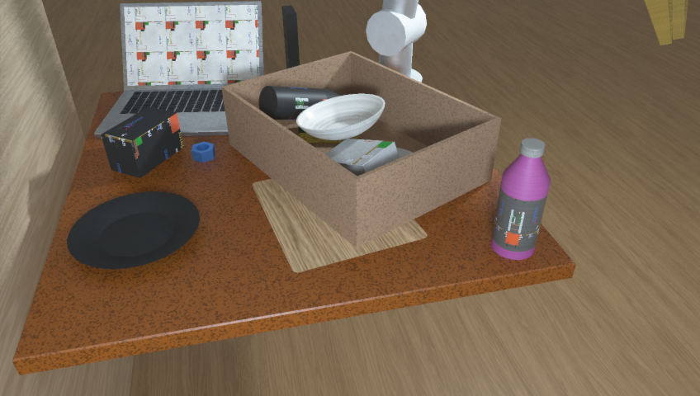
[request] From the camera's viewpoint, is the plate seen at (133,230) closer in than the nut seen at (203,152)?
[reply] Yes
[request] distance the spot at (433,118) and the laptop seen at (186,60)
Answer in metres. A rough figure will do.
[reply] 0.61 meters
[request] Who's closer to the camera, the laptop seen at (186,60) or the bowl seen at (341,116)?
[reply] The bowl
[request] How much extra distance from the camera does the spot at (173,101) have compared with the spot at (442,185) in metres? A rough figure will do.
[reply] 0.34 meters
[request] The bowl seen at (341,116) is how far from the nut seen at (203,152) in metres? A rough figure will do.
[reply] 0.26 meters
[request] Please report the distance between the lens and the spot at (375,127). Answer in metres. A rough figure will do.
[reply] 1.14 meters
